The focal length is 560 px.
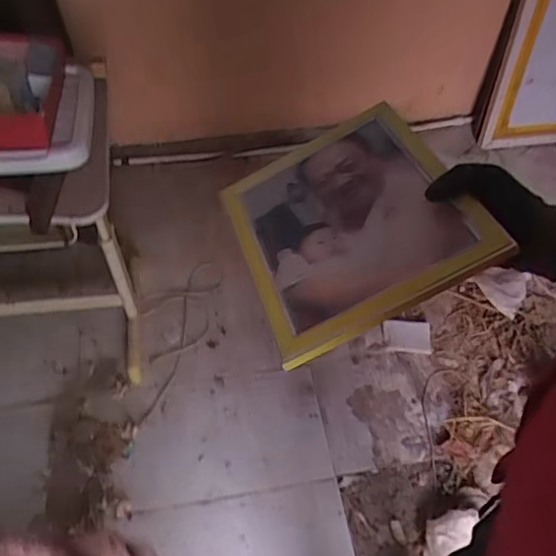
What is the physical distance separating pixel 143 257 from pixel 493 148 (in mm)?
1324

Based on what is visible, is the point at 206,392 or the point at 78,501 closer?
the point at 78,501

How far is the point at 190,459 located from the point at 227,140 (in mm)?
1091

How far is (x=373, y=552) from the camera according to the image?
1244mm

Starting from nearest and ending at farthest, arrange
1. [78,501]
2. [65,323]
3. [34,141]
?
[34,141]
[78,501]
[65,323]

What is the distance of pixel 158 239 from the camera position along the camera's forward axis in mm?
1629

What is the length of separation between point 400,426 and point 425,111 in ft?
3.904

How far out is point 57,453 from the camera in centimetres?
131.3

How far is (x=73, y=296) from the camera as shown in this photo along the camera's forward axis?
1403 mm

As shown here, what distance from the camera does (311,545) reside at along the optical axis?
1253 mm

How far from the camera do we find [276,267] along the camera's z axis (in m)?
0.596

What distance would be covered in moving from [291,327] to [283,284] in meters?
0.058

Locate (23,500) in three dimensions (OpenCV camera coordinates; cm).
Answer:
(-57.5, 50.2, 127.1)

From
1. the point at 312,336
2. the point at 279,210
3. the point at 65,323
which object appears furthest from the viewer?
the point at 65,323

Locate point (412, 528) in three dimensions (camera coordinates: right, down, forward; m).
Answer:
(0.306, 0.571, 1.282)

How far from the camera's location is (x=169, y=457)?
52.20 inches

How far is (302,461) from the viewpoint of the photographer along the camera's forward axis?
1353 millimetres

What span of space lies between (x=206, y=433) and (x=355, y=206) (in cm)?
92.9

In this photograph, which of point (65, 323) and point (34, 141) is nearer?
point (34, 141)

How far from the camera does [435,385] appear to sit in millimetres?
1494

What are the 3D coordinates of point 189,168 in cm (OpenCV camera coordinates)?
(-29.0, -36.1, 185.1)

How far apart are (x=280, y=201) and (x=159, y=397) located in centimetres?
87.1

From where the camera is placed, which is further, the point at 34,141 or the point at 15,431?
the point at 15,431
